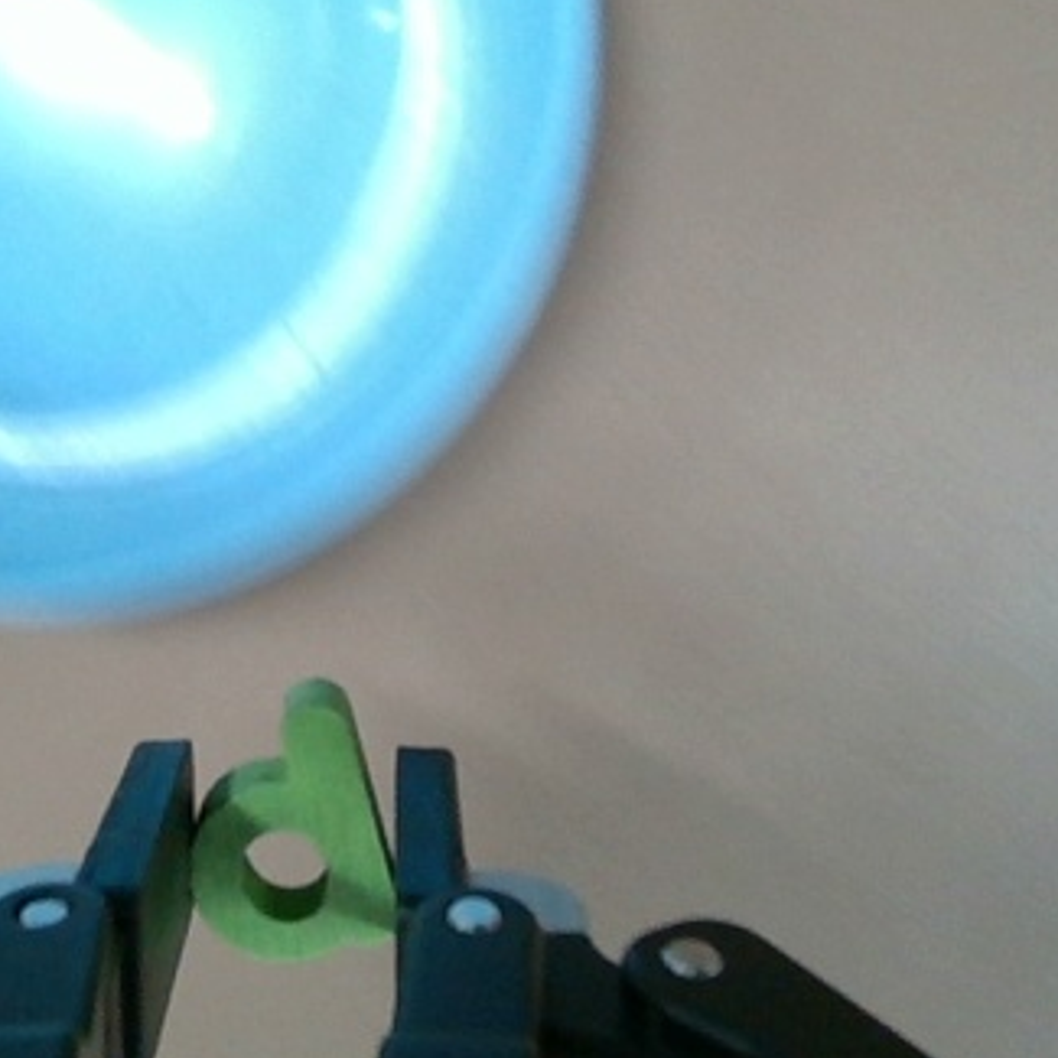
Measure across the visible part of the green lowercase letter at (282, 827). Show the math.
True size ~ 2.3 cm
Edges: (193, 853), (374, 802)
Size in the image = sqrt((374 - 193)**2 + (853 - 802)**2) = 188 px
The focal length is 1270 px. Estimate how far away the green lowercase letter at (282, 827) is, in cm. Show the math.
Distance = focal length * true size / size in the image = 1270 * 2.3 / 188 = 15.5 cm
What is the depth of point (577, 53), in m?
0.205
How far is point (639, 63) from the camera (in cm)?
23.1
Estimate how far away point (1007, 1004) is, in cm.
23.7
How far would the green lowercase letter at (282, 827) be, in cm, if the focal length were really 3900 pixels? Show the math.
Distance = focal length * true size / size in the image = 3900 * 2.3 / 188 = 47.7 cm
